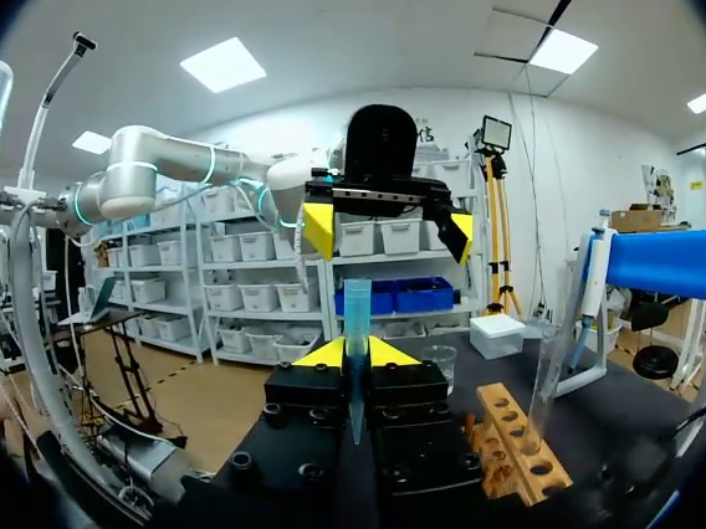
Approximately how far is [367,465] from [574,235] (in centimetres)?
305.4

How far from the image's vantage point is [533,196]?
6.939 feet

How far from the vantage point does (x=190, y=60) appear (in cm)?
131.1

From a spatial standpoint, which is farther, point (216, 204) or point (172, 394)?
point (216, 204)

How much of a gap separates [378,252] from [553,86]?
2.743m

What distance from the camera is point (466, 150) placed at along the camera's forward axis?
86.13 inches

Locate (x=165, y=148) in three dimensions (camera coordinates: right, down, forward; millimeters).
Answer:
(-401, -236, 411)

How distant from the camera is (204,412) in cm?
135.0

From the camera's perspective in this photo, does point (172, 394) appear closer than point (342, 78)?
Yes

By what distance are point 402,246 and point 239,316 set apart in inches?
57.32

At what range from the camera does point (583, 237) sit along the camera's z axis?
0.934ft

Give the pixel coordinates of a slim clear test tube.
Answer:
(356, 328)

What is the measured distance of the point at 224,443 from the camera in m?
1.082

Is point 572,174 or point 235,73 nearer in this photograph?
point 235,73

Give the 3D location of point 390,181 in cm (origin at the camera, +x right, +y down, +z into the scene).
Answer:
(3.4, -7.4, 22.6)

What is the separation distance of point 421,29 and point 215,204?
7.396 ft

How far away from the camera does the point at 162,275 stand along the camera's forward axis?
2.711 metres

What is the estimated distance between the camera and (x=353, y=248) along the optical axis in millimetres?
1843
